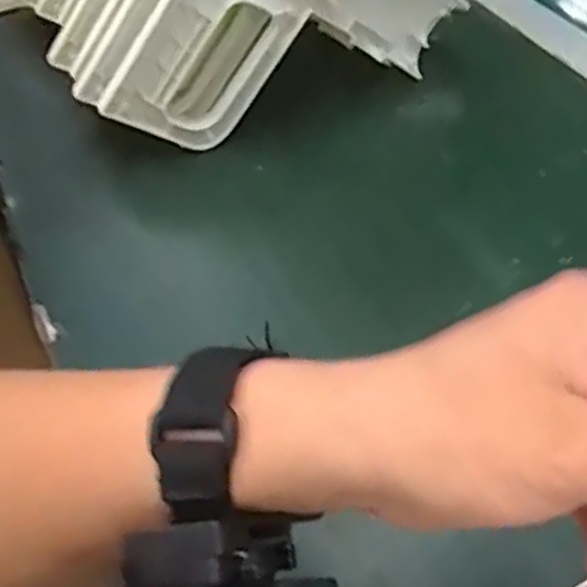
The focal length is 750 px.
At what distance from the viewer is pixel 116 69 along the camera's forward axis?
496mm

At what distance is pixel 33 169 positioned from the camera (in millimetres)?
531

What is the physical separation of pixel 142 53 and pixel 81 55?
0.265ft

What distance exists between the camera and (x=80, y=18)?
1.810 ft

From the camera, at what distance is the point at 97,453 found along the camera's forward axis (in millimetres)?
218

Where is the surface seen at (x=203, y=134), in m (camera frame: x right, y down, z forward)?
(-0.062, -0.111, 0.528)

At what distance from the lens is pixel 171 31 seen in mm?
480

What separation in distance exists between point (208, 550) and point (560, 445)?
92mm

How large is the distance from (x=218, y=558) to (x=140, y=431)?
0.149ft

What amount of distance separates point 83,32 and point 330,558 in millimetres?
416

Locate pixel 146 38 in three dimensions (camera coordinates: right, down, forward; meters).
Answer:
(-0.093, -0.162, 0.484)

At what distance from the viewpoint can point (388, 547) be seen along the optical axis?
1.013ft

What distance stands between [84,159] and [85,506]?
35.0cm

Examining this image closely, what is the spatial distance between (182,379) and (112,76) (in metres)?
0.341

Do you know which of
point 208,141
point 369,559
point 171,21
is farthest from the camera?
point 208,141

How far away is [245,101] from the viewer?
1.727ft

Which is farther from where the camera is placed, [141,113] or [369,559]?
[141,113]

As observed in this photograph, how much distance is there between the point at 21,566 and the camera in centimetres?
23.5

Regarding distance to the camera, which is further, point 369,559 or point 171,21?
point 171,21

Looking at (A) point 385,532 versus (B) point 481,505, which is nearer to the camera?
(B) point 481,505

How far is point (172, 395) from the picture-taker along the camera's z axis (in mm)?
216

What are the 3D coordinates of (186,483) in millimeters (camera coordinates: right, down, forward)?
(-30, 53, 210)

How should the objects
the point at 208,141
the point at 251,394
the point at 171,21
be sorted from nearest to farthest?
the point at 251,394
the point at 171,21
the point at 208,141
